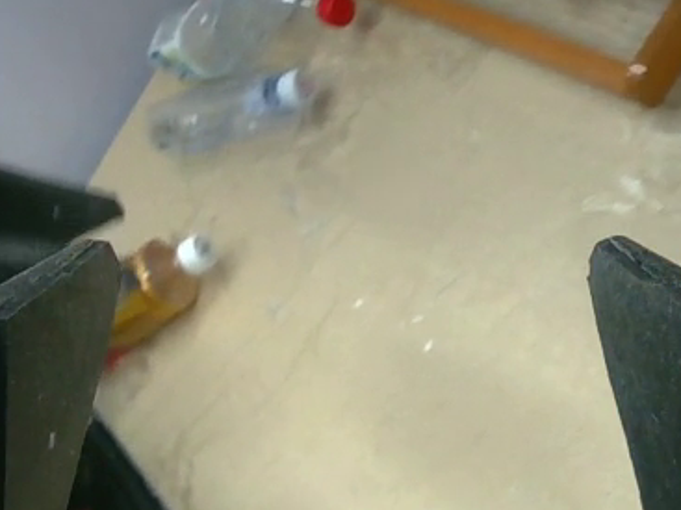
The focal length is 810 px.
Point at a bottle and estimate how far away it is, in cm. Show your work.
Pixel: (227, 110)
Edge pixels: (227, 81), (242, 139)
Size in pixels = √((242 - 227)² + (139 - 81)²) = 60 px
Real size ≈ 5.8 cm
Depth = focal length × real size / size in pixels = 810 × 5.8 / 60 = 78.3 cm
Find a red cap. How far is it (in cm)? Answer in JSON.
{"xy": [336, 6], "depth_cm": 68.1}
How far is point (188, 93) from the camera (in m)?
0.811
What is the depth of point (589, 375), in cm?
48.0
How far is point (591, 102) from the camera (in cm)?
54.8
